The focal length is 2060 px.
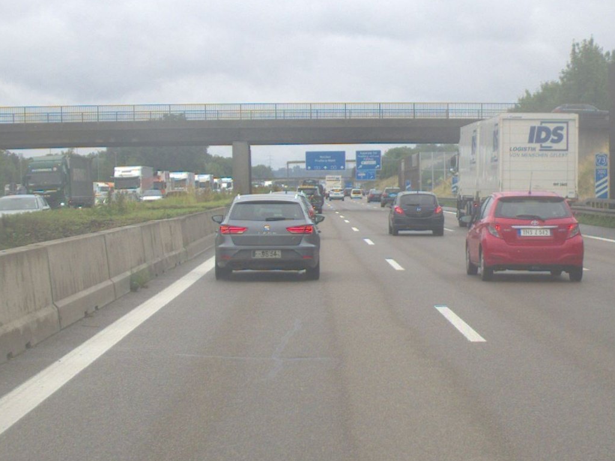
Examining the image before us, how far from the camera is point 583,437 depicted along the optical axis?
41.2 ft

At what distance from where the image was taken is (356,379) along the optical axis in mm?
16373

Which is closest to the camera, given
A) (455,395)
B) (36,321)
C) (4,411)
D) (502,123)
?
(4,411)

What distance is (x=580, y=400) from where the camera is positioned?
581 inches

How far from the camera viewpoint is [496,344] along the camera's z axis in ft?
64.8

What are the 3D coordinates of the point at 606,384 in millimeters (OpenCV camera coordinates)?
(2304, 1182, 15878)

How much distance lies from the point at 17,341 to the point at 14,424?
14.6 feet

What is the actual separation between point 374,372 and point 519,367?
1.43 m

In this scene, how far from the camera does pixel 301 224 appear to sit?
3190 cm

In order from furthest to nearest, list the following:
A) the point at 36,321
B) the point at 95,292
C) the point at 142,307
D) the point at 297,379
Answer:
the point at 142,307 → the point at 95,292 → the point at 36,321 → the point at 297,379

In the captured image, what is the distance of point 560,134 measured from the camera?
65.7m

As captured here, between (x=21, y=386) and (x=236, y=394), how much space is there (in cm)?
166

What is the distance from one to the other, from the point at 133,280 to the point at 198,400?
42.8ft

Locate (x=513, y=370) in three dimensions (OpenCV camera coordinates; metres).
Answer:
(1.72, 1.16, 17.22)

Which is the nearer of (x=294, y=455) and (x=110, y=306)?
(x=294, y=455)

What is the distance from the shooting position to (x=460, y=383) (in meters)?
15.9

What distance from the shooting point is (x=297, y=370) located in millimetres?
17095

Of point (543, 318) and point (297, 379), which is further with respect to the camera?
point (543, 318)

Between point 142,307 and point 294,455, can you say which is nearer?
point 294,455

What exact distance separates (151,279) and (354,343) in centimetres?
1043

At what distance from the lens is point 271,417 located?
13.8m

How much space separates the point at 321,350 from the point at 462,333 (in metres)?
2.79

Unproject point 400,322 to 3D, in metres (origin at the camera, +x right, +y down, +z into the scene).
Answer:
(1.04, 1.03, 22.98)
